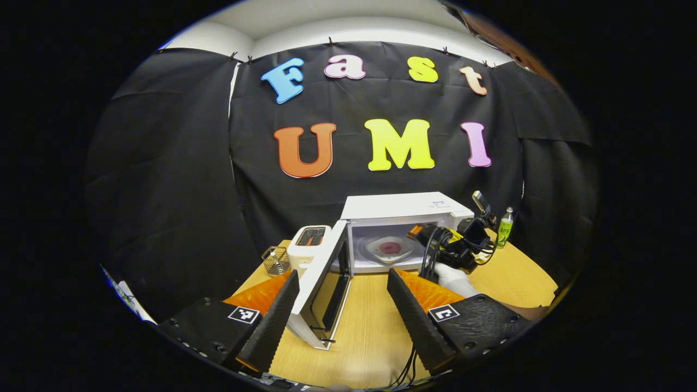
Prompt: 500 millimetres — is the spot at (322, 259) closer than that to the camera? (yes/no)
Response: yes

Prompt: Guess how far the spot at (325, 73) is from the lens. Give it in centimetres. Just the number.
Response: 67.4

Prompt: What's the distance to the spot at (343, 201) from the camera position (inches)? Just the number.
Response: 31.9

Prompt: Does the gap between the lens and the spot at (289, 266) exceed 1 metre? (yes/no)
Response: no

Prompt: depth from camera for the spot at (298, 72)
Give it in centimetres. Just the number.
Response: 66.3

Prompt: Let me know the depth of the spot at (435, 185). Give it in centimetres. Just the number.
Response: 78.2

